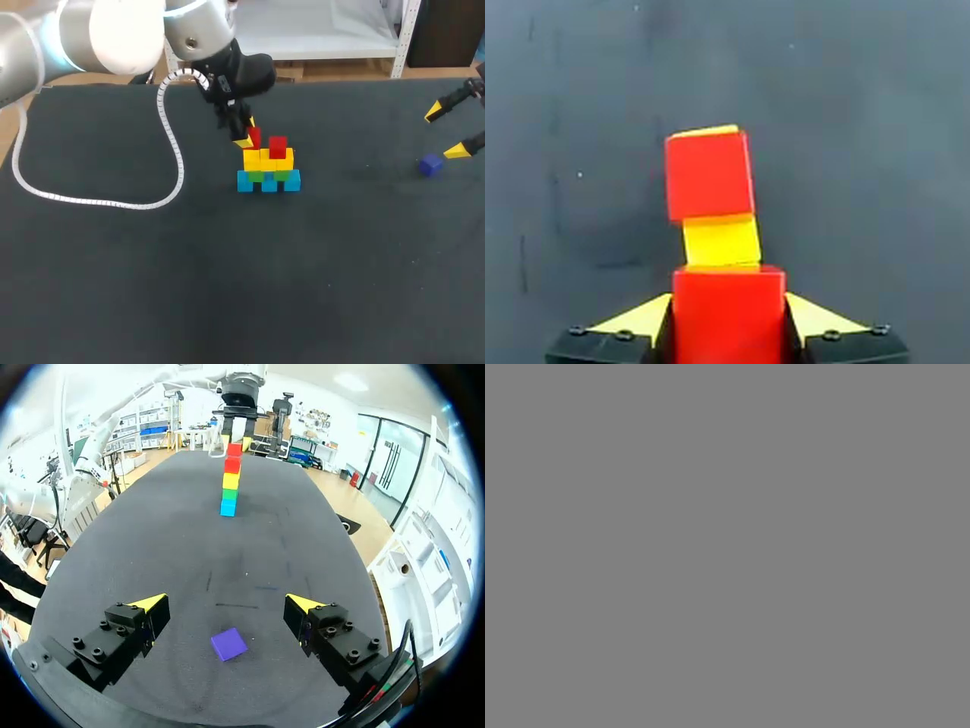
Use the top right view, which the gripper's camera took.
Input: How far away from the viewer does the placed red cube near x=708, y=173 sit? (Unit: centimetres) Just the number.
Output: 13.1
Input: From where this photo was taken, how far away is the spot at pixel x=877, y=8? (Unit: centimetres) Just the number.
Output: 28.5
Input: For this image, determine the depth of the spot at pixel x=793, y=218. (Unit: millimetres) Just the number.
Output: 246
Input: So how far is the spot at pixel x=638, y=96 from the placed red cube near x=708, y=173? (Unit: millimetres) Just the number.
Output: 166
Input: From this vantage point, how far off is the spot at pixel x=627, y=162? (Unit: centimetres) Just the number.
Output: 26.0
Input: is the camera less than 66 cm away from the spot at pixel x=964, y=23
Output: yes
